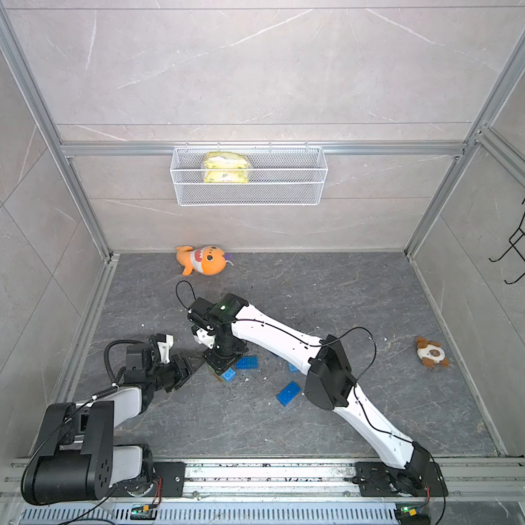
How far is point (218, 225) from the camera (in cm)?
117.3
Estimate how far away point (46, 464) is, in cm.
42.6
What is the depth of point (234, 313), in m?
0.670
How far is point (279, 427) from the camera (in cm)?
82.9
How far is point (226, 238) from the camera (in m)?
1.220
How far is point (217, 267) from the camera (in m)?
1.112
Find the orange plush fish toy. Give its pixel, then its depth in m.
(210, 260), 1.084 m
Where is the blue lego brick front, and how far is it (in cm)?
(289, 392), 86.8 cm
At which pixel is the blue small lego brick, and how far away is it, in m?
(247, 362), 0.928 m
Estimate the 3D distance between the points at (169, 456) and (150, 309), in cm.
45.7
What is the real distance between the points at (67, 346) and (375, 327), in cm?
99.6
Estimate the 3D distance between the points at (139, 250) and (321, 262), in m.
0.712
